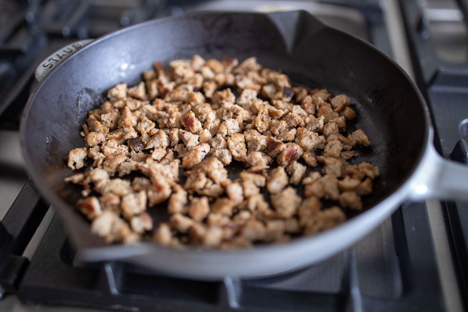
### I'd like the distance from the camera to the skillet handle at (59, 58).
48.1 centimeters

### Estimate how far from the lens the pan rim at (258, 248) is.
33.6 centimeters

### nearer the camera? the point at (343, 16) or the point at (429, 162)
The point at (429, 162)

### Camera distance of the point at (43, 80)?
44.8 centimeters

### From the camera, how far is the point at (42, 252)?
40.6 centimeters

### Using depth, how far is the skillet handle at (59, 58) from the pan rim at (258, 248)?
26.1 centimeters

